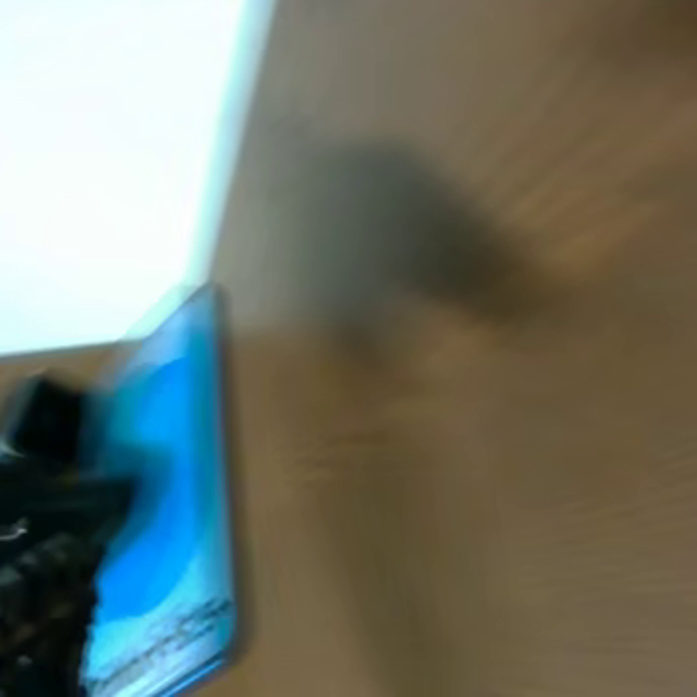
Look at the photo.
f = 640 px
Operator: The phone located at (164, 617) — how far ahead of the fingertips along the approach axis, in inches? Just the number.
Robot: 3.0
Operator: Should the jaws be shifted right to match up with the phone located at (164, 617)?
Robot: Nope
